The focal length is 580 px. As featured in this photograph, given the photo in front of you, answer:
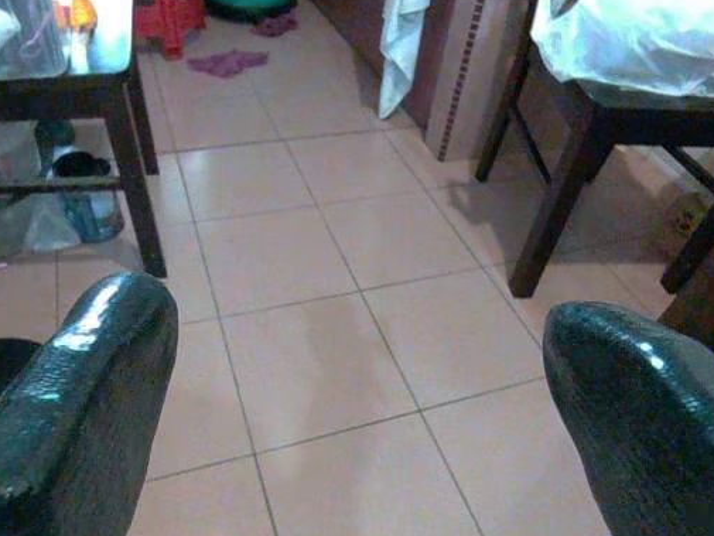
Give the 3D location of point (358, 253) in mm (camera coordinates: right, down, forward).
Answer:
(2, -28, 1177)

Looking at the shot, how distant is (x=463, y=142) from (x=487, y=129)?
0.207 feet

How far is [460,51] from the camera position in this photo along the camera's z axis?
1.28 m

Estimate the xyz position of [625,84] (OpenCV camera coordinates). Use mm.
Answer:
(415, -284, 913)

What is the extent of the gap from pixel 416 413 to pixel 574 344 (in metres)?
0.87

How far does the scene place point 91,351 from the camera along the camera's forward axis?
0.231ft

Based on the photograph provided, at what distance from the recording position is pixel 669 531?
0.07 meters

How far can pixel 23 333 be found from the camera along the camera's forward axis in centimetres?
93.7

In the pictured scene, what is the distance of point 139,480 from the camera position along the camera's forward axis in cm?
8.5

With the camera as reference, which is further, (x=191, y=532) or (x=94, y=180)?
(x=94, y=180)

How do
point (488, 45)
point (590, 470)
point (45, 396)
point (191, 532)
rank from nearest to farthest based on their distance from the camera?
point (45, 396), point (590, 470), point (191, 532), point (488, 45)

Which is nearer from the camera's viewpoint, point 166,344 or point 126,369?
point 126,369

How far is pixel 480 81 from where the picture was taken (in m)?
1.31

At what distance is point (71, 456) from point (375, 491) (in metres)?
0.84

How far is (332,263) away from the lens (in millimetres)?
1148

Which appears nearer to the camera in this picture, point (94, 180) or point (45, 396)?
point (45, 396)

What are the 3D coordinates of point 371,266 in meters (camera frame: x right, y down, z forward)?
(0.027, -0.002, 1.155)

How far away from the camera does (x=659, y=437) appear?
0.07 m

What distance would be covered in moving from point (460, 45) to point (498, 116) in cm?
17.6

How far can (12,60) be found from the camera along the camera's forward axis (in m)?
0.73

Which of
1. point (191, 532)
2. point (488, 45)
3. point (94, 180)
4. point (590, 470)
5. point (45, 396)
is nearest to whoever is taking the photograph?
point (45, 396)

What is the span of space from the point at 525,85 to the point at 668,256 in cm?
48.9

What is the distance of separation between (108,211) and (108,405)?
111.4 centimetres
